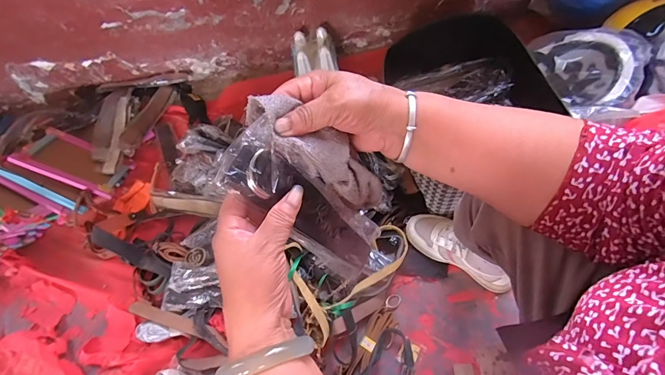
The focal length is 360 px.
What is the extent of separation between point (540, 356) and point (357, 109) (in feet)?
0.727

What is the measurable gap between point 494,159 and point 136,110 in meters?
1.057

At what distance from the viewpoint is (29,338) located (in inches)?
32.74

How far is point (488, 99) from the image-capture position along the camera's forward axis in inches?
34.96

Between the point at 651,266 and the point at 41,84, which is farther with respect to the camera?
the point at 41,84

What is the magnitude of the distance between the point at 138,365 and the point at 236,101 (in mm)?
704

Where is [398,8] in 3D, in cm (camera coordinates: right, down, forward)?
(18.4, -49.9, 101.6)

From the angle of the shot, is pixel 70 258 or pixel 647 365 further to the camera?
pixel 70 258

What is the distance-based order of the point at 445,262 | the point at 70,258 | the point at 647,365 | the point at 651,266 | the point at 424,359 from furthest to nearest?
the point at 70,258
the point at 445,262
the point at 424,359
the point at 651,266
the point at 647,365

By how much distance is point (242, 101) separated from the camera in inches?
41.94

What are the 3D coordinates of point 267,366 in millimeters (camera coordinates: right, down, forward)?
(-46, 127, 259)

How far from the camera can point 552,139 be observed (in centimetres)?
30.4

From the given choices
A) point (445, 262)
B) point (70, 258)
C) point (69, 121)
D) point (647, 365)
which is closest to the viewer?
point (647, 365)

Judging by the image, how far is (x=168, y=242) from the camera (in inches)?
32.03

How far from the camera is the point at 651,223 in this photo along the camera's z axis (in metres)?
0.266

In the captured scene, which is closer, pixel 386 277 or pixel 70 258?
pixel 386 277

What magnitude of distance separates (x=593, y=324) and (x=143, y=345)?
2.762 ft

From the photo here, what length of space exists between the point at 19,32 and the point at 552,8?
1394 millimetres

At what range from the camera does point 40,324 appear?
84.8cm

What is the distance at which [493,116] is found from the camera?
31.7 centimetres

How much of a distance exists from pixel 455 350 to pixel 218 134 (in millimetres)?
686

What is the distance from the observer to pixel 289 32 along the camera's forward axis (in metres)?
1.042

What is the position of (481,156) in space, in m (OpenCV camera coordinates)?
(0.127, -0.026, 0.311)
